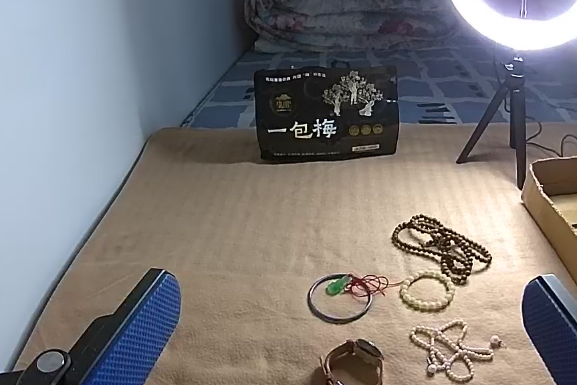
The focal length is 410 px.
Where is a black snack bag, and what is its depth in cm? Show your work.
Pixel: (314, 114)
Opposite edges: (255, 116), (397, 108)
Size in the image = sqrt((397 - 255)^2 + (116 - 108)^2) = 142 px
Actual size ≈ 23.4 cm
Depth = focal length * actual size / size in the image = 410 * 23.4 / 142 = 67.6 cm
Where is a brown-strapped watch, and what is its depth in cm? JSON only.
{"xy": [370, 359], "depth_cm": 35.4}
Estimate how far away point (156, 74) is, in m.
0.756
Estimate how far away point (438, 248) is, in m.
0.501
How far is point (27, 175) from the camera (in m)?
0.394
